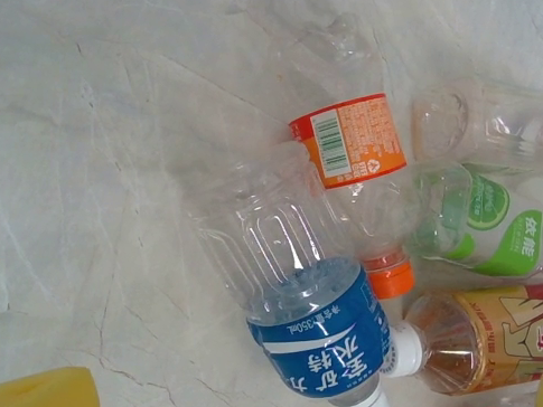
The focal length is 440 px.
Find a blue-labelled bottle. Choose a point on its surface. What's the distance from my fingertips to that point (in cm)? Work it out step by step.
Where the fingertips would meet: pixel (316, 390), depth ≈ 9.3 cm
Blue-labelled bottle: pixel (275, 242), depth ≈ 19.2 cm
Ahead = object depth - fingertip depth = 19.2 - 9.3 = 9.9 cm
Right of the fingertips ≈ -1.7 cm
Down from the fingertips ≈ -2.7 cm
Distance = √(ahead² + right² + down²) = √(9.9² + (-1.7)² + (-2.7)²) = 10.4 cm
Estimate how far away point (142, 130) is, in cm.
22.5
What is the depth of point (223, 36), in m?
0.250
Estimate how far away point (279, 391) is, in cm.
25.4
